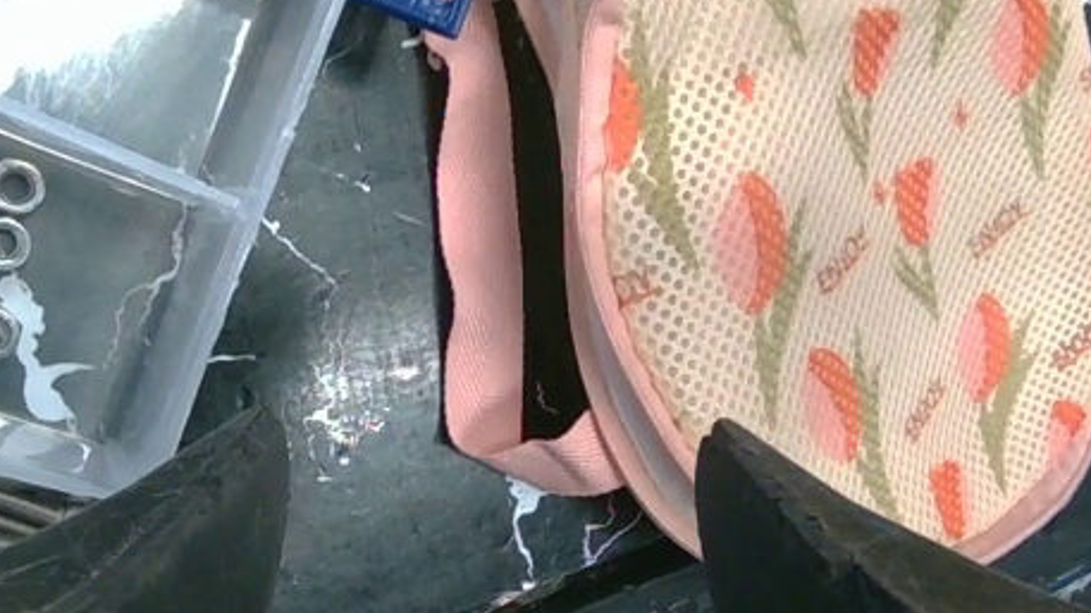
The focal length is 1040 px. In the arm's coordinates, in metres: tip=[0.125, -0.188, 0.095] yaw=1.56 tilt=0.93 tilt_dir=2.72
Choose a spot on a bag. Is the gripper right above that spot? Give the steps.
Bag: pixel (848, 46)
Spot straight below the gripper: (311, 382)
Offset right in the picture: about 0.114 m
Offset up in the picture: about 0.075 m
Picture right, in the arm's axes = (cos(yaw), sin(yaw)) = (cos(1.56), sin(1.56)) = (0.011, 1.000)
Picture up, in the arm's axes = (-sin(yaw), cos(yaw)) = (-1.000, 0.011)
Move = offset right * picture right + offset up * picture up = 0.114 * (0.011, 1.000) + 0.075 * (-1.000, 0.011) = (-0.074, 0.115) m
Goal = tip + move = (0.125, -0.188) + (-0.074, 0.115) = (0.051, -0.073) m
Length of the move = sqrt((-0.074)^2 + 0.115^2) = 0.137 m
Lined up (within 0.02 m)? 0.137 >= 0.02, so no
